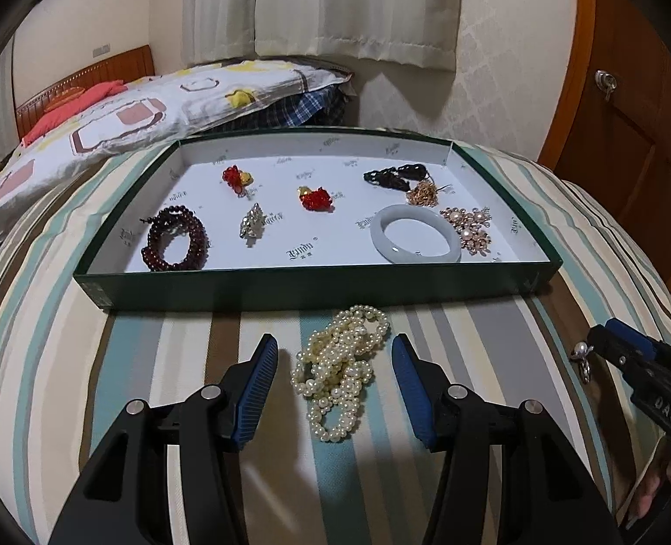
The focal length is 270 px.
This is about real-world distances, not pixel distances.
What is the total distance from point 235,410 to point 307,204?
16.8cm

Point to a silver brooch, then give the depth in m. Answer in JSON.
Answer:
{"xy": [253, 222], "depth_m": 0.187}

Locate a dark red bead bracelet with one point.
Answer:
(174, 243)

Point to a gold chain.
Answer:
(423, 193)

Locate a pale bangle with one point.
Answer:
[416, 241]

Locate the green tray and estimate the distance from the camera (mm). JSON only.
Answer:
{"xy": [292, 294], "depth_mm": 133}

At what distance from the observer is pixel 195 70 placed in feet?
3.093

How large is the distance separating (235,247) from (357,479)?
158 mm

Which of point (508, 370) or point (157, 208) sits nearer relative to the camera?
point (508, 370)

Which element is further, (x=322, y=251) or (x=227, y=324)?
(x=322, y=251)

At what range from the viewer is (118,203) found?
15.3 cm

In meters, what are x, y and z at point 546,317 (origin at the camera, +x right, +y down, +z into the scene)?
(0.158, 0.033, 0.153)

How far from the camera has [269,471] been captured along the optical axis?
3.50 inches

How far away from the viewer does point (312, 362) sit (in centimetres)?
11.4

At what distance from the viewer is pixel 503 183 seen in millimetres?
298

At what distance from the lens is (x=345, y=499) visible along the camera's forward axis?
0.083 meters

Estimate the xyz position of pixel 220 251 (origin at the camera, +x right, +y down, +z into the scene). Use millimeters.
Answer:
(-79, -14, 172)

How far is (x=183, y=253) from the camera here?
0.552 ft

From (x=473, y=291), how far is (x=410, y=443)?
9.8cm

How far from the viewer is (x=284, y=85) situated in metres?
0.654

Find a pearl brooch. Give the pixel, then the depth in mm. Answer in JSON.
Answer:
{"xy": [468, 226], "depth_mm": 196}

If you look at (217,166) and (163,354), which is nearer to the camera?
(163,354)

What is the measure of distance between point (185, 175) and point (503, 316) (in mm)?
323
